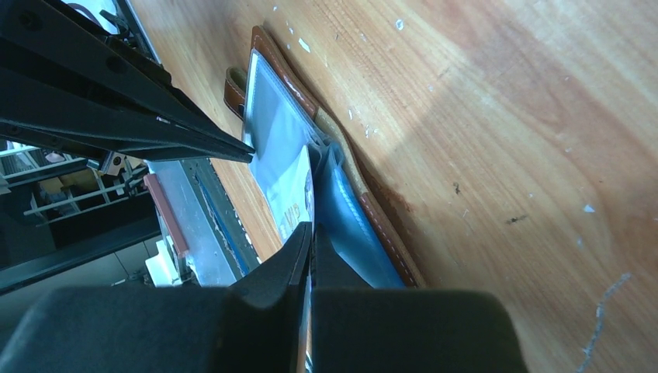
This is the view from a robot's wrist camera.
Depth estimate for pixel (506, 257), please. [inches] Its depth is about 3.8 inches.
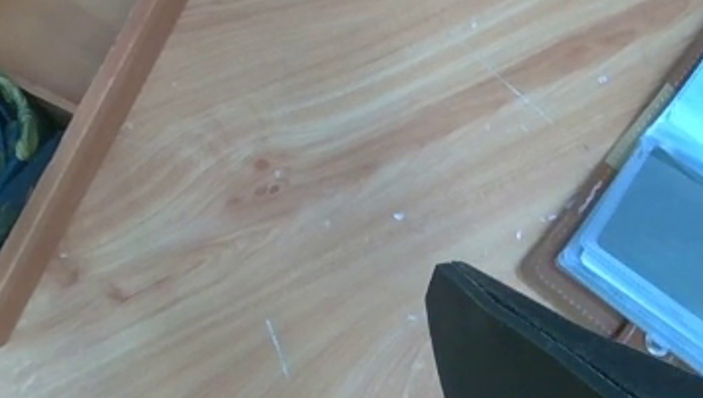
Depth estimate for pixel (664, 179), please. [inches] Its depth is about 14.1 inches.
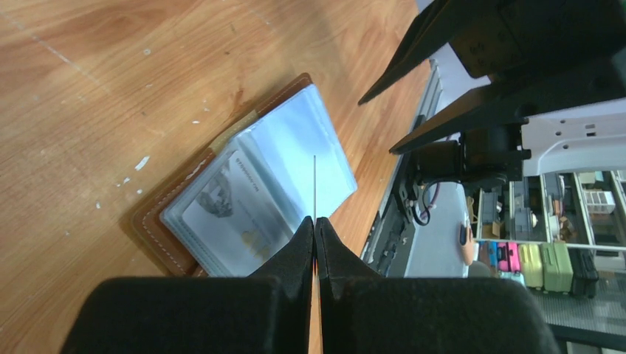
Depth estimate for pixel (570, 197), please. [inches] Its depth is about 151.0 inches.
